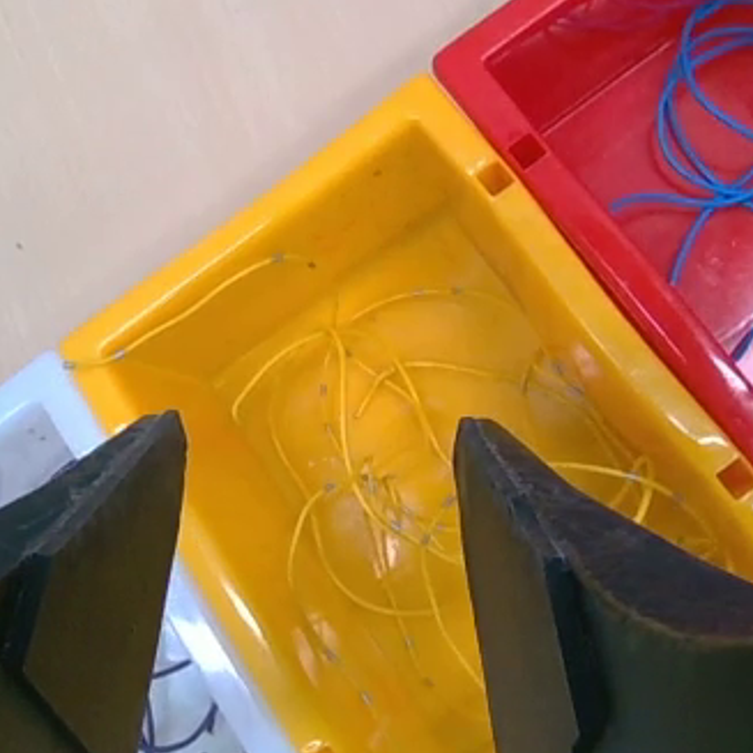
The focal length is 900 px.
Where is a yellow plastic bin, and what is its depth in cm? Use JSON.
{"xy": [394, 298], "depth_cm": 28.9}
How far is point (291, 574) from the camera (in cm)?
24.4
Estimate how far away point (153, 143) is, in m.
0.321
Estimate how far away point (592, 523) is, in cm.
9.6
